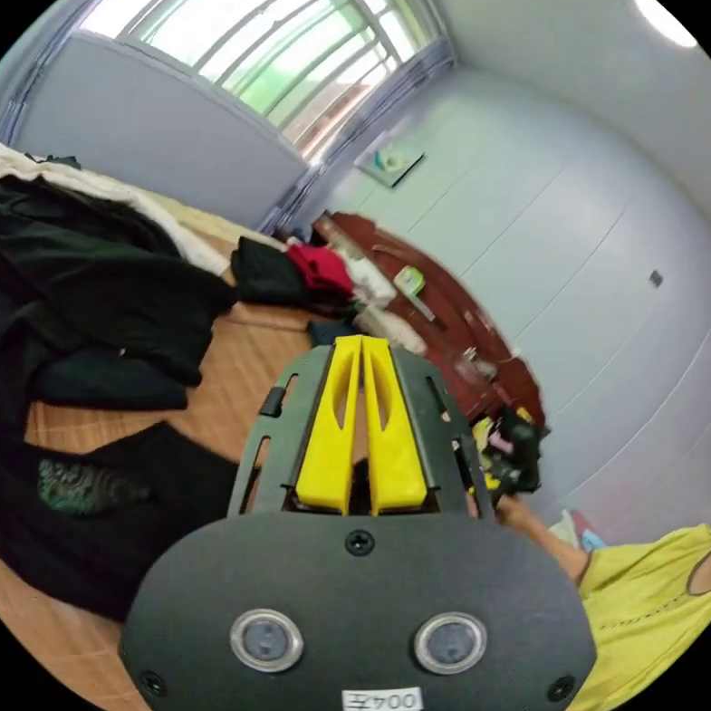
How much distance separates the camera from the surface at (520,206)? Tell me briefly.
The estimated depth of the surface at (520,206) from the camera is 1.969 meters.
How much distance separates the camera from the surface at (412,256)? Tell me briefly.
The estimated depth of the surface at (412,256) from the camera is 2.474 meters.
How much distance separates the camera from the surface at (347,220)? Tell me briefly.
The estimated depth of the surface at (347,220) from the camera is 2.843 meters.
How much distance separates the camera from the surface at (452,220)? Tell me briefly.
The estimated depth of the surface at (452,220) from the camera is 2.361 meters.
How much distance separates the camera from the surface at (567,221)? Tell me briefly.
The estimated depth of the surface at (567,221) from the camera is 1.730 meters.
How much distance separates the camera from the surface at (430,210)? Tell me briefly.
The estimated depth of the surface at (430,210) from the camera is 2.483 meters.
